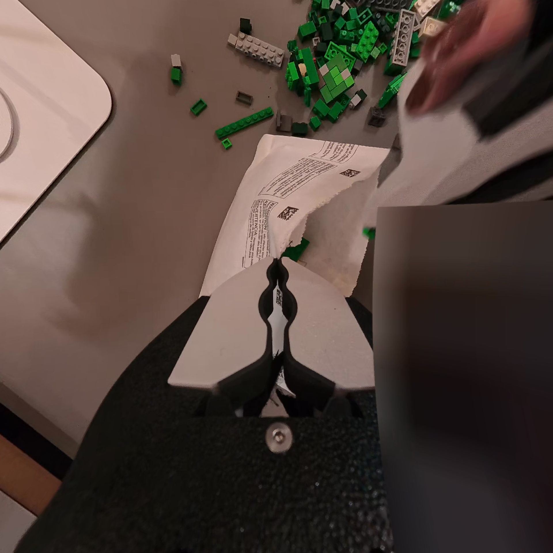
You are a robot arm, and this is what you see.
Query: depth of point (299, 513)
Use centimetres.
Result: 4.0cm
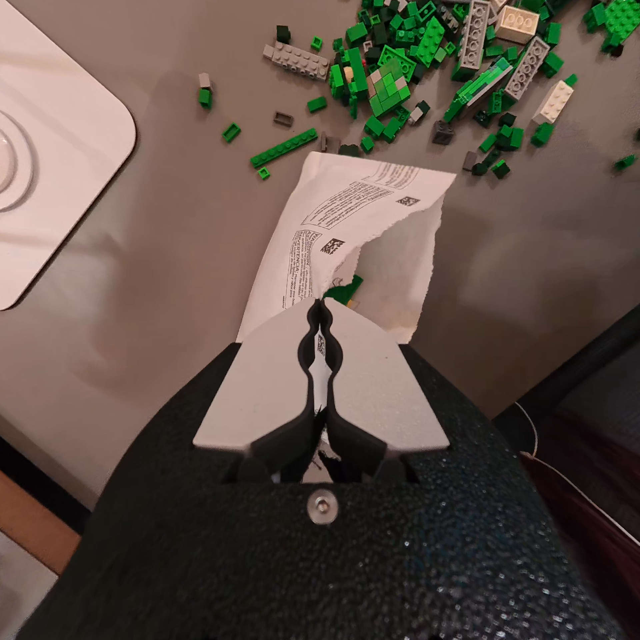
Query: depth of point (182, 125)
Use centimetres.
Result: 23.7cm
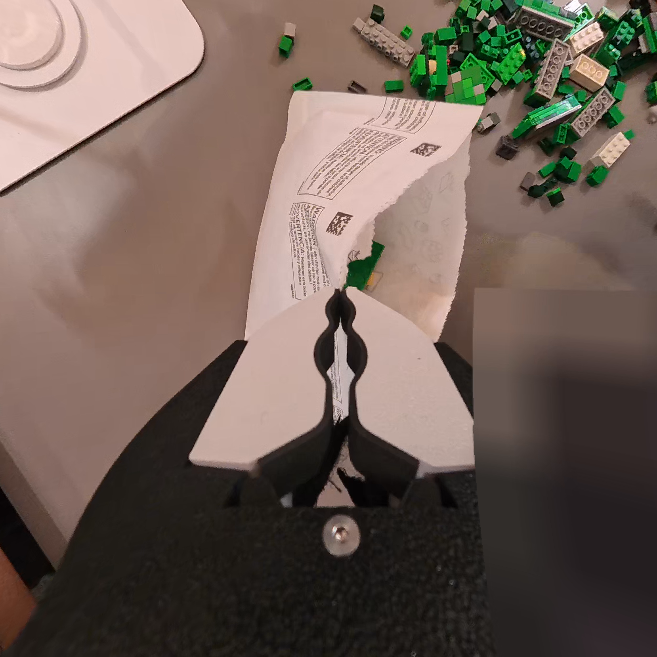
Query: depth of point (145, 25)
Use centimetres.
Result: 24.2cm
